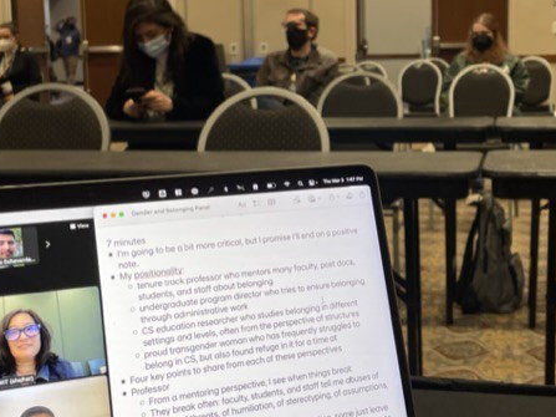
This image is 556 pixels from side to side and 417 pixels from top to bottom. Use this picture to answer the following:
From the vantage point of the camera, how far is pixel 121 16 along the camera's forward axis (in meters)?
9.12

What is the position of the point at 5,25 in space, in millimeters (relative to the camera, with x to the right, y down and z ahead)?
(-2078, -1404, 7069)

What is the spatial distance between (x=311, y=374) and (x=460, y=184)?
1.63m

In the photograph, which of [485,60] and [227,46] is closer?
[485,60]

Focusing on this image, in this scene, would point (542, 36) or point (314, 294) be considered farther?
point (542, 36)

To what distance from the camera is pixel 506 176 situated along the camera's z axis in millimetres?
2123

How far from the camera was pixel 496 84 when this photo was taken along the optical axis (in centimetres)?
531

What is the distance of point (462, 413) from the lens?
2.78 feet

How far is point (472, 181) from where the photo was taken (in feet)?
7.19

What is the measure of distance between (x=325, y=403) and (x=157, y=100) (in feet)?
10.5

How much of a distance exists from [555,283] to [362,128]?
4.67 feet

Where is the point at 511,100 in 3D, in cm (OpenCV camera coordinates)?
(130, -60, 494)

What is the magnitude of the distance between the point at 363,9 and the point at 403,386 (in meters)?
8.76

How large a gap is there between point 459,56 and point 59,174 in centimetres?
415

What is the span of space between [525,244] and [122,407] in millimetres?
4142

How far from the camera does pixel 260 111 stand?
2853mm

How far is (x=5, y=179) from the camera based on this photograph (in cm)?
234

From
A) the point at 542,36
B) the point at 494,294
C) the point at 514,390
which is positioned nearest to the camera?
the point at 514,390

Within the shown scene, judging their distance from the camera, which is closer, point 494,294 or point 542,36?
point 494,294

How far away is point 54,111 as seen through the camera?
3043 mm

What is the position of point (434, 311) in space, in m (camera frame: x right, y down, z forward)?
(0.59, 0.39, 3.42)

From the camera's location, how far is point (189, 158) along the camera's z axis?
93.2 inches

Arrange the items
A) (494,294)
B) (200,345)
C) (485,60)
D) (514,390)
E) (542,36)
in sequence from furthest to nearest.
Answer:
(542,36)
(485,60)
(494,294)
(514,390)
(200,345)
